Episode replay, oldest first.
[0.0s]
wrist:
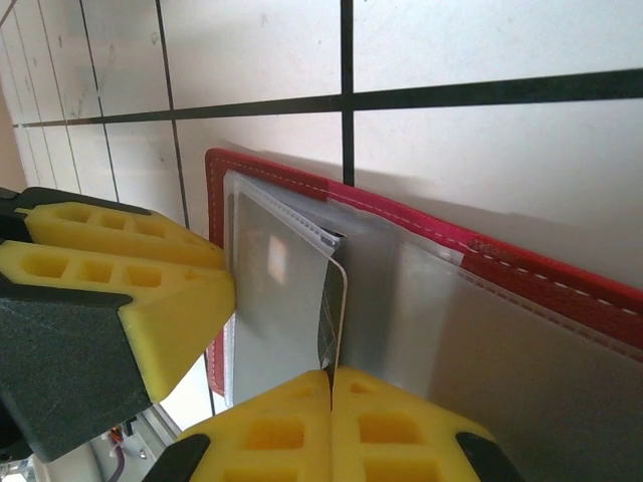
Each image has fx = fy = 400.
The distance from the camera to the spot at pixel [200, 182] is 16 centimeters.
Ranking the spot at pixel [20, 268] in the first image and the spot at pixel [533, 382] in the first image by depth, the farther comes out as the spot at pixel [20, 268] in the first image.
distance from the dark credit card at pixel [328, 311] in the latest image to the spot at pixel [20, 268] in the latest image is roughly 8 centimeters
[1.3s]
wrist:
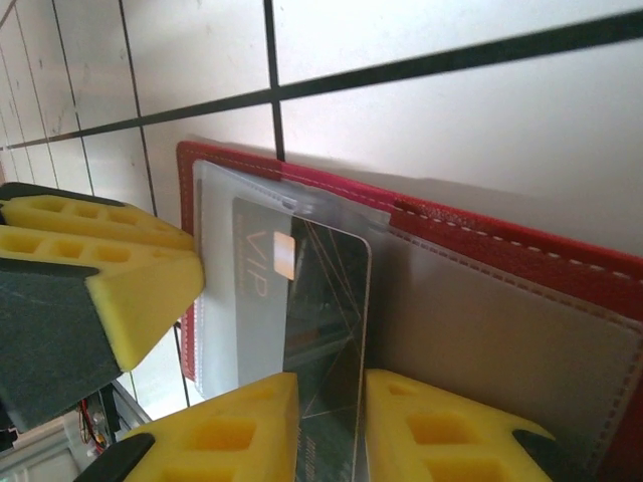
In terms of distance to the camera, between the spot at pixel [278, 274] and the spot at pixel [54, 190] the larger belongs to the spot at pixel [54, 190].
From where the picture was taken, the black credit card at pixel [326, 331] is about 9 centimeters away.
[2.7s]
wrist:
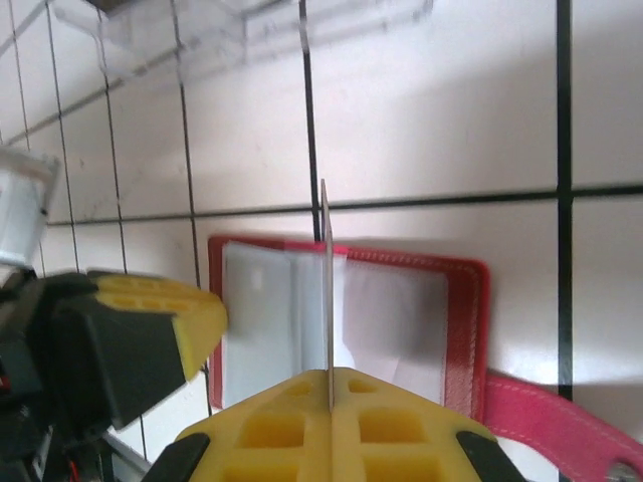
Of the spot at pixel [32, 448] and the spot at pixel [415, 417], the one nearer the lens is the spot at pixel [415, 417].
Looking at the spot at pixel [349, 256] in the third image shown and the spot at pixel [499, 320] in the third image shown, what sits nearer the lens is the spot at pixel [499, 320] in the third image shown.
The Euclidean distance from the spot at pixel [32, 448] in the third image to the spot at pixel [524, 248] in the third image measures 19 centimeters.
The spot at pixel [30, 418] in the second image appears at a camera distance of 12 centimeters.
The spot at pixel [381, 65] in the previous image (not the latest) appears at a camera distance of 8 centimeters.
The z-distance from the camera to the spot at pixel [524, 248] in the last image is 13 centimeters.
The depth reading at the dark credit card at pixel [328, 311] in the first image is 9 centimeters.
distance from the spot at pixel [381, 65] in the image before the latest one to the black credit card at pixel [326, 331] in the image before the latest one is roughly 6 centimeters
